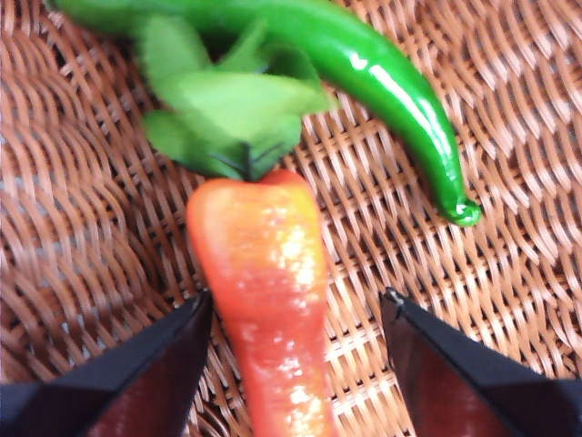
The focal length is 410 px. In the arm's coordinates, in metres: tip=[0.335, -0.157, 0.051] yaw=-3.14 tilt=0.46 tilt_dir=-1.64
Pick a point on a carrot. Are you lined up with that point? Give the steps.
Carrot: at (264, 290)
Spot straight below the gripper: (298, 307)
Offset right in the image: about -0.011 m
Offset up in the image: about 0.009 m
Image right, in the arm's axes = (cos(yaw), sin(yaw)) = (cos(-3.14), sin(-3.14)) = (-1.000, -0.002)
Image up, in the arm's axes = (-sin(yaw), cos(yaw)) = (0.002, -1.000)
Move = offset right * image right + offset up * image up = -0.011 * (-1.000, -0.002) + 0.009 * (0.002, -1.000) = (0.011, -0.009) m
New position = tip + move = (0.335, -0.157) + (0.011, -0.009) = (0.346, -0.166) m
Distance to move = sqrt(0.011^2 + (-0.009)^2) = 0.014 m
Lined up (within 0.02 m)? 0.014 < 0.02, so yes
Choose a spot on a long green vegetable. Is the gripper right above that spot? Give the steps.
Long green vegetable: at (382, 82)
Spot straight below the gripper: (298, 307)
Offset right in the image: about 0.027 m
Offset up in the image: about 0.075 m
Image right, in the arm's axes = (cos(yaw), sin(yaw)) = (cos(-3.14), sin(-3.14)) = (-1.000, -0.002)
Image up, in the arm's axes = (-sin(yaw), cos(yaw)) = (0.002, -1.000)
Move = offset right * image right + offset up * image up = 0.027 * (-1.000, -0.002) + 0.075 * (0.002, -1.000) = (-0.027, -0.075) m
New position = tip + move = (0.335, -0.157) + (-0.027, -0.075) = (0.308, -0.232) m
Distance to move = sqrt((-0.027)^2 + (-0.075)^2) = 0.080 m
Lined up (within 0.02 m)? 0.080 >= 0.02, so no
